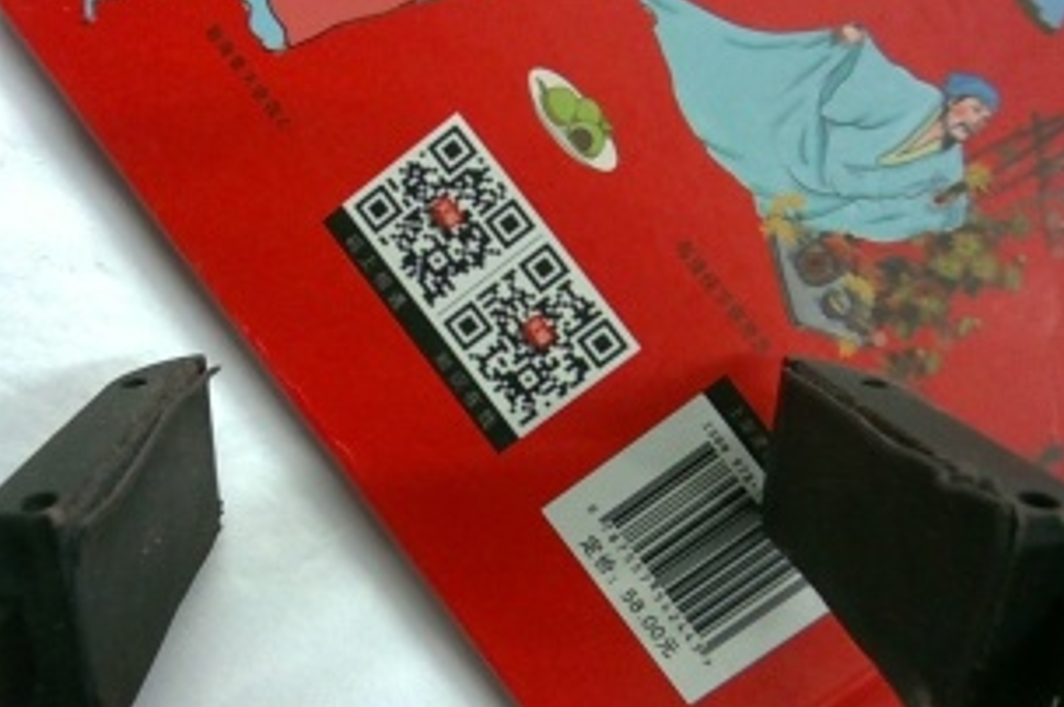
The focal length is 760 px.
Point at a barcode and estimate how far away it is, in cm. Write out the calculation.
Position in the image: (670, 530)
Endpoints: (657, 480), (754, 617)
Apparent span = √((754 − 657)² + (617 − 480)²) = 168 px
True span ≈ 2.3 cm
Depth = focal length × true span / apparent span = 760 × 2.3 / 168 = 10.4 cm
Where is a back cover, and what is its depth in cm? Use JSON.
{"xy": [390, 68], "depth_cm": 10.4}
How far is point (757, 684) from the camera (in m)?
0.10
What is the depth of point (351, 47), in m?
0.10
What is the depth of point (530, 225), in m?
0.10
